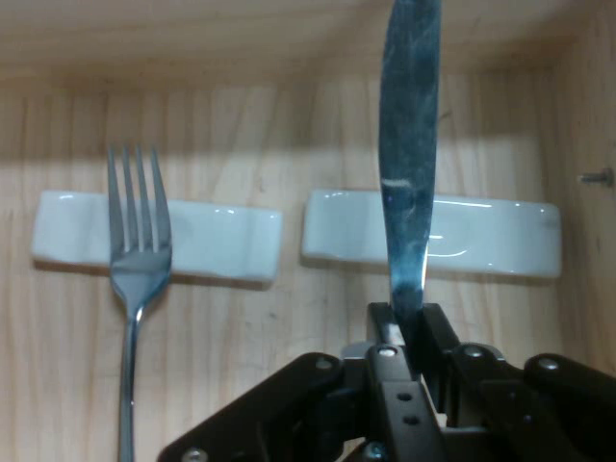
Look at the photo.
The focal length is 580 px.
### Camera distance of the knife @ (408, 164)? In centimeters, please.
Maybe 17.4 centimeters.

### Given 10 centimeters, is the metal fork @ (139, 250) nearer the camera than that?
no

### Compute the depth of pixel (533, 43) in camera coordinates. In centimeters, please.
26.5 centimeters or so.

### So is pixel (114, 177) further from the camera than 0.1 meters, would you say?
yes

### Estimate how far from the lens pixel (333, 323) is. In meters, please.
About 0.265 meters.

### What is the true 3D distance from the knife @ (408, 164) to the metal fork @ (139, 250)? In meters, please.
My estimate is 0.142 meters.

